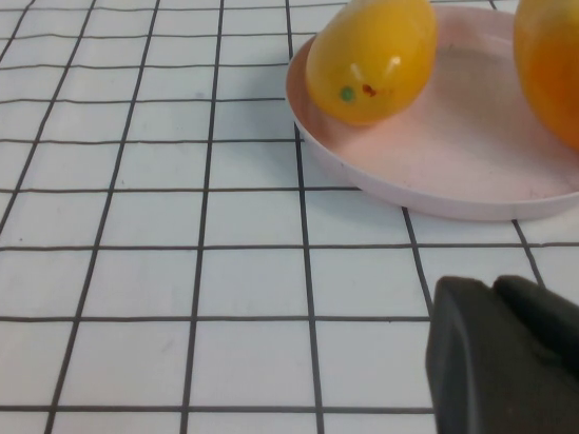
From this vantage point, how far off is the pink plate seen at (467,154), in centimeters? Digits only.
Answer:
32.8
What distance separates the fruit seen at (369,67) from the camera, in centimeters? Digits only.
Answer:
29.8
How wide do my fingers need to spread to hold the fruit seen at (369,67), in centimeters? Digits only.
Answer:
5.8
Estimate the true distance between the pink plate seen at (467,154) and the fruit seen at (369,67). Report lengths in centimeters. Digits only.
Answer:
7.5
